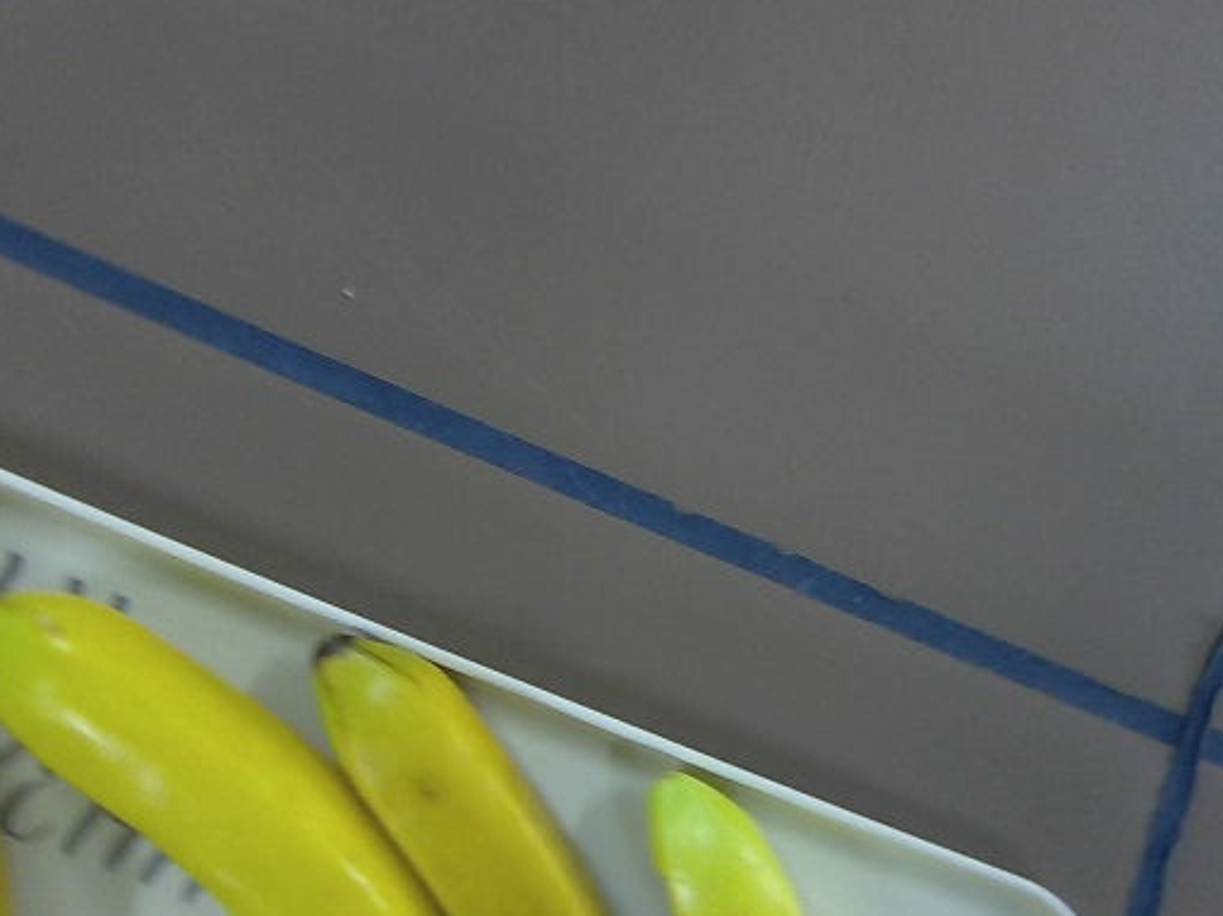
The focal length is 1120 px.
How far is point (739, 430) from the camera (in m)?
0.32
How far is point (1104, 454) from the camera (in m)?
0.34
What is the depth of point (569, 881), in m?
0.28
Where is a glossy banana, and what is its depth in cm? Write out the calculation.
Position in the image: (430, 768)
Opposite edges: (411, 858), (523, 780)
Size in the image = √((523 - 411)² + (858 - 780)²) = 136 px
Physical size ≈ 3.1 cm
Depth = focal length · physical size / size in the image = 1120 · 3.1 / 136 = 25.5 cm
